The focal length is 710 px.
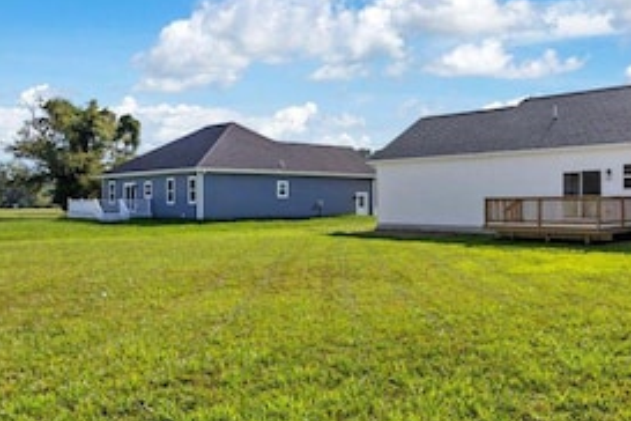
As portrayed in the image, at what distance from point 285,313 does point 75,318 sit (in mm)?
2231

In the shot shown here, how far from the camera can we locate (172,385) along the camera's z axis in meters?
5.37

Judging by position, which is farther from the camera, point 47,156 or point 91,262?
point 47,156

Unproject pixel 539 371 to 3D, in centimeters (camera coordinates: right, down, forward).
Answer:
(164, 118, 494)

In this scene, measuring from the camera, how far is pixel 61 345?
6935mm

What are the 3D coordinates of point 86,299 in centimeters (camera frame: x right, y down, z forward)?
(-274, 112, 975)

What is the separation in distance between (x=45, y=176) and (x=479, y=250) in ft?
106

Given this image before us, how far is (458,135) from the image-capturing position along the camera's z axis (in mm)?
23442

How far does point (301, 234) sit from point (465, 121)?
6828mm

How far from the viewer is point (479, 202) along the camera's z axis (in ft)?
71.9

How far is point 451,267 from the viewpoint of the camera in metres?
12.2

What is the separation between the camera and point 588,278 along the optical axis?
979 centimetres

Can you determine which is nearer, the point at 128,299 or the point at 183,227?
the point at 128,299

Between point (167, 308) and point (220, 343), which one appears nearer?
point (220, 343)

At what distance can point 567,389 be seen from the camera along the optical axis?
449cm

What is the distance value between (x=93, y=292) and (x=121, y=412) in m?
5.83

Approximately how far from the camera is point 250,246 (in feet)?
61.2

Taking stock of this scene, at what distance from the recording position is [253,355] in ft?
19.9

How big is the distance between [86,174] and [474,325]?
37.6 m

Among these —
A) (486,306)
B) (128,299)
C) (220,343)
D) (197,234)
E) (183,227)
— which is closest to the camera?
(220,343)

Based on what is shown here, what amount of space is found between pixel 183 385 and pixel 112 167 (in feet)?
127

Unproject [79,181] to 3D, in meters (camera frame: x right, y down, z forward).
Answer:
(-12.04, -1.55, 41.63)

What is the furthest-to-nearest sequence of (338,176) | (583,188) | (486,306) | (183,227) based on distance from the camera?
(338,176) > (183,227) > (583,188) > (486,306)
